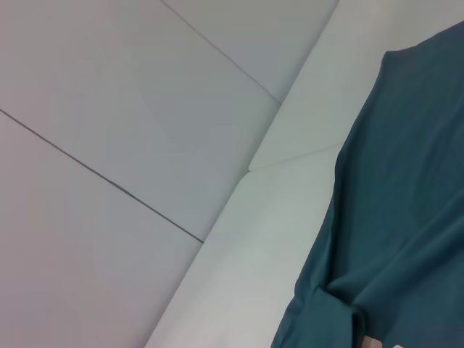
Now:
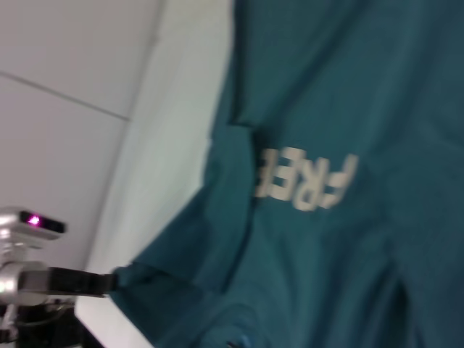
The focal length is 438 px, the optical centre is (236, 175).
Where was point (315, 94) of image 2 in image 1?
[443, 291]
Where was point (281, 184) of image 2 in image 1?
out of view
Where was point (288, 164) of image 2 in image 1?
out of view
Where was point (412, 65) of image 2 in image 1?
out of view
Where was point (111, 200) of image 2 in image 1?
[161, 323]
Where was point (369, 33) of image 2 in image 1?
out of view
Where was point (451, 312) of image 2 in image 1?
out of view
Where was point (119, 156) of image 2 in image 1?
[182, 277]
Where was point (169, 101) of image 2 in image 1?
[250, 236]
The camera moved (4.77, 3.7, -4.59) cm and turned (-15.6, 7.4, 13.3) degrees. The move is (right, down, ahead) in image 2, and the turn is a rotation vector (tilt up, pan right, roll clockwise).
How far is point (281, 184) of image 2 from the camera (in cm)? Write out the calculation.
In image 1: out of view, so can't triangulate
Depth by eye ≈ 44.1 cm
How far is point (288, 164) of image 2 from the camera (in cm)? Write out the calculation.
In image 1: out of view, so can't triangulate
Depth by eye ≈ 44.1 cm
